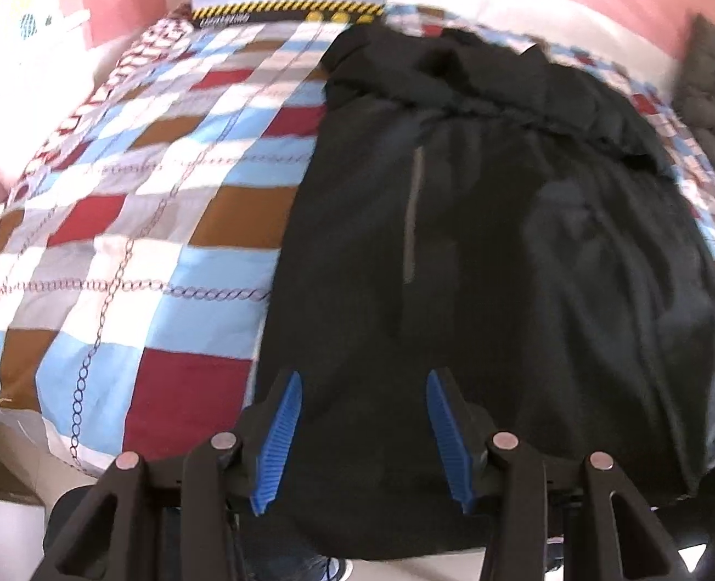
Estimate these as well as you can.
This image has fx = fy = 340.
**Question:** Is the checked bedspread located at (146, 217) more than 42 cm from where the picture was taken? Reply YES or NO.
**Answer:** NO

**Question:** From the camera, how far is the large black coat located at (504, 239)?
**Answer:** It's about 20 cm away.

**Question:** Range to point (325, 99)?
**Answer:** The camera is 31 cm from point (325, 99).

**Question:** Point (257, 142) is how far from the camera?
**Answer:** Estimated at 30 cm.

